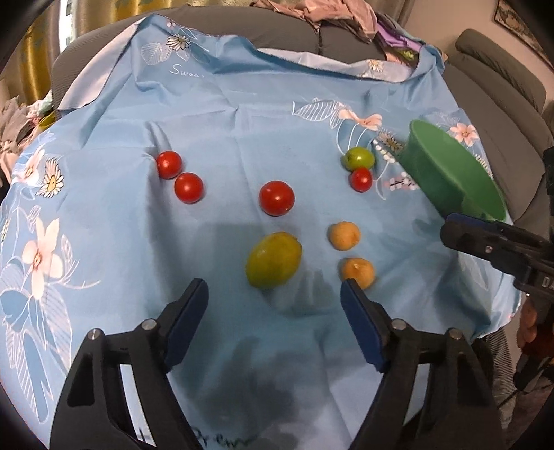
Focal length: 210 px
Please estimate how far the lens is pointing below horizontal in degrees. 56
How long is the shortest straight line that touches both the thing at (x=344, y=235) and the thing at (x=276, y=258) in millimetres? 40
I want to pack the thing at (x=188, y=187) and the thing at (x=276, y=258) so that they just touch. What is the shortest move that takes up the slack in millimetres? 75
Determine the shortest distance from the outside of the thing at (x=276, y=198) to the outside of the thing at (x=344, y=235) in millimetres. 38
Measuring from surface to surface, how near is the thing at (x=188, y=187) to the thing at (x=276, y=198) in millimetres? 52
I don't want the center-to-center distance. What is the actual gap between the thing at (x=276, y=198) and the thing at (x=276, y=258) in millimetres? 34
